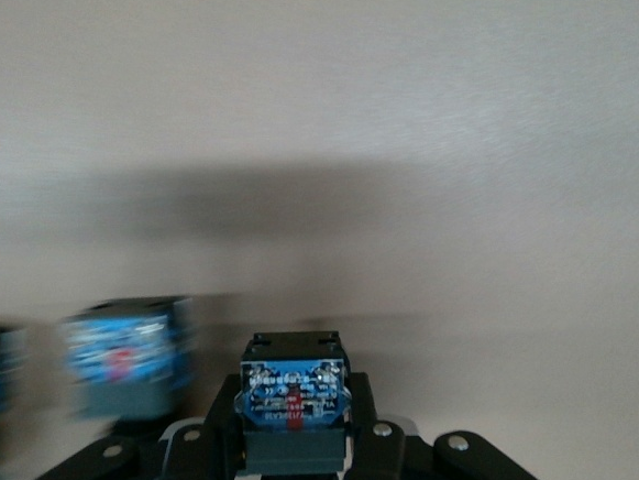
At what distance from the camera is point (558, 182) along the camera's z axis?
0.534ft

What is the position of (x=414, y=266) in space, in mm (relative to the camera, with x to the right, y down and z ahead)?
(38, 11, 171)

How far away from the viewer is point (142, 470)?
109 millimetres

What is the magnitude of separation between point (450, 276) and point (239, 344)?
0.303ft

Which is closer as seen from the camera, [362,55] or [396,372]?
[362,55]

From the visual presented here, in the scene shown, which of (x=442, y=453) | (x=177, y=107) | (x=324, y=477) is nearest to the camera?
(x=442, y=453)

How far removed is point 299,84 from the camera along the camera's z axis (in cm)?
16.1

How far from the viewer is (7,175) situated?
172 mm

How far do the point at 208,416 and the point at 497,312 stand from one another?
0.118 meters

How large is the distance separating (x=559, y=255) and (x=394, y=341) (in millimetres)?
74

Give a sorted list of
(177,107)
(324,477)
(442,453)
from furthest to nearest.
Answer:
(177,107) → (324,477) → (442,453)

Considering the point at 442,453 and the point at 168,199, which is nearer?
the point at 442,453

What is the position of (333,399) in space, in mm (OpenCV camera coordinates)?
(5, 51, 136)

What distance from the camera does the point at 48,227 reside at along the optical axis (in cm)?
17.5

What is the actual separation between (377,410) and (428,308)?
0.050 metres

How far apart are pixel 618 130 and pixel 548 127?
0.027 m

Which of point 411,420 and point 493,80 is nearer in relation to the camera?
point 493,80

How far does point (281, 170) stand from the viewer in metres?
0.167

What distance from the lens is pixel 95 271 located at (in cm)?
17.8

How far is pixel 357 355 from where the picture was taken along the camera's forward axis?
17.9 cm

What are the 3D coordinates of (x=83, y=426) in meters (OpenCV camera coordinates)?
(-0.106, 0.084, 0.190)

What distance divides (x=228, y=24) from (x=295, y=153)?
53mm

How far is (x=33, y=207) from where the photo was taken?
0.174 m
